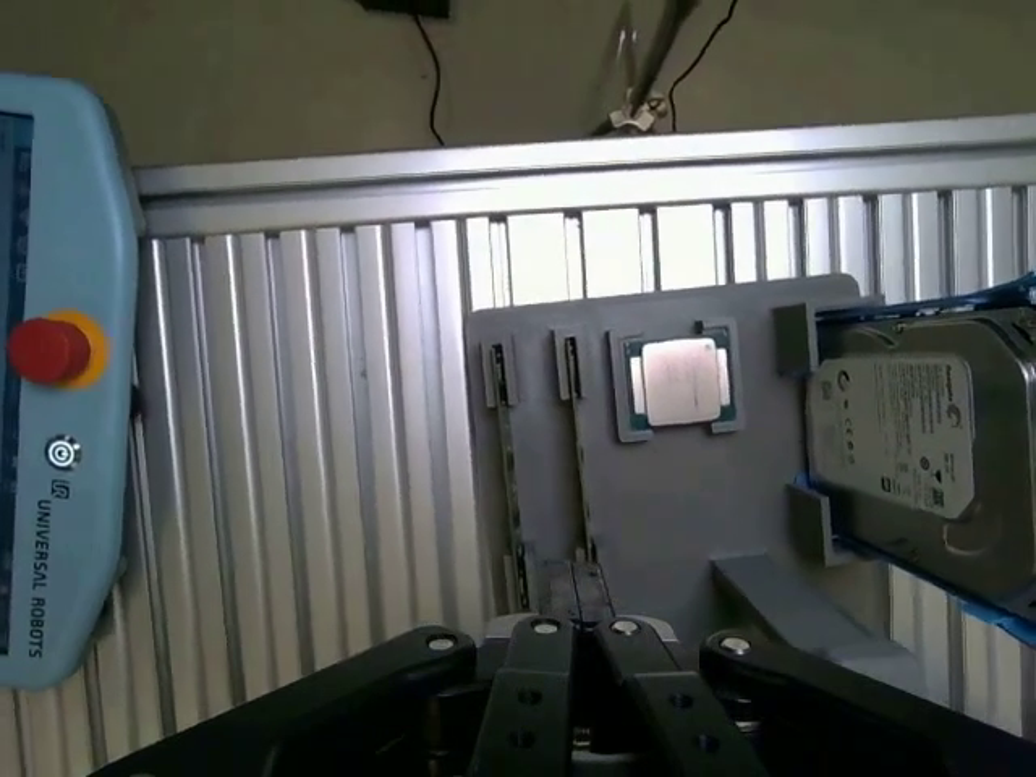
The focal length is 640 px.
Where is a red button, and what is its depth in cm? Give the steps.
Position in the image: (49, 352)
Opposite edges: (43, 384), (53, 320)
Apparent size = √((53 − 43)² + (384 − 320)²) = 65 px
True size ≈ 2.9 cm
Distance from the camera = focal length × true size ÷ apparent size = 640 × 2.9 ÷ 65 = 28.6 cm
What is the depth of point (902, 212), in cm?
33.9
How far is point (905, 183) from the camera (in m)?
0.34
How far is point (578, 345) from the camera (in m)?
0.31
